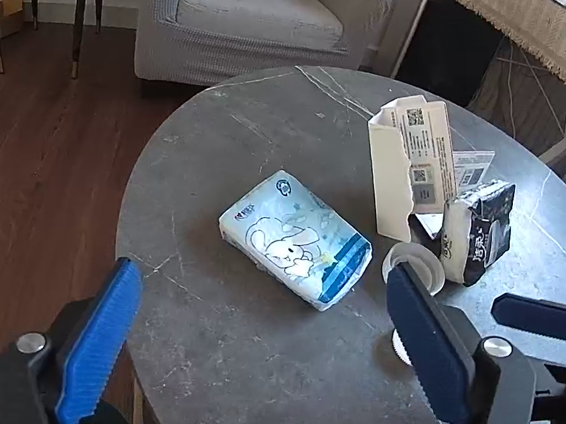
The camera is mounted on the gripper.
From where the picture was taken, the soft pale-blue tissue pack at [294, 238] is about 0.209m away.
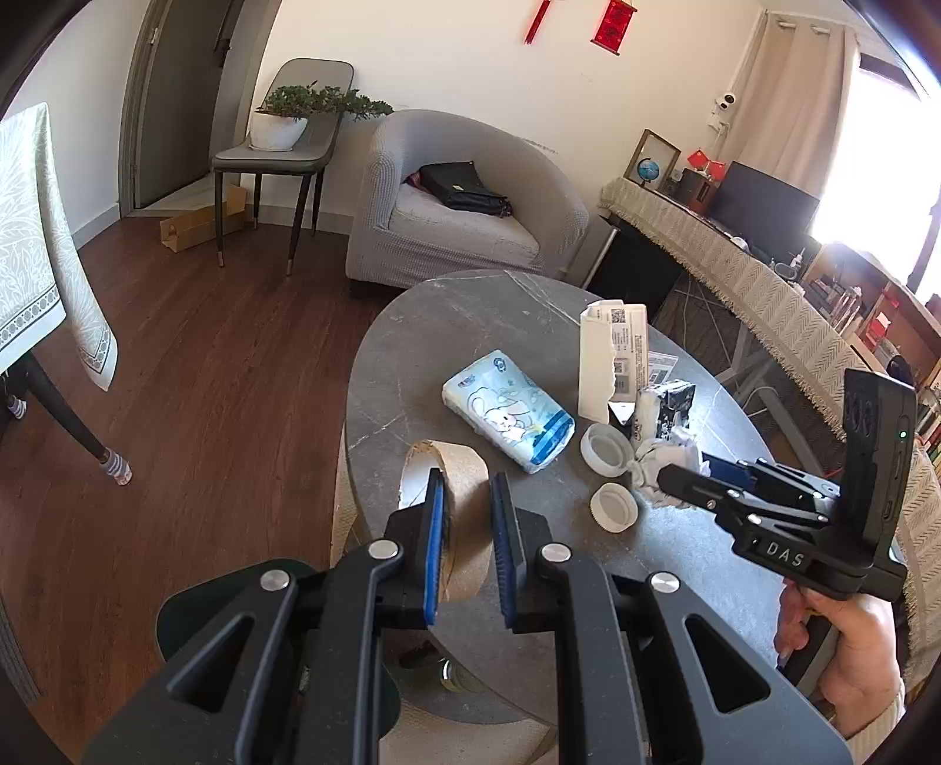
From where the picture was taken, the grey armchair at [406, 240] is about 0.977m away.
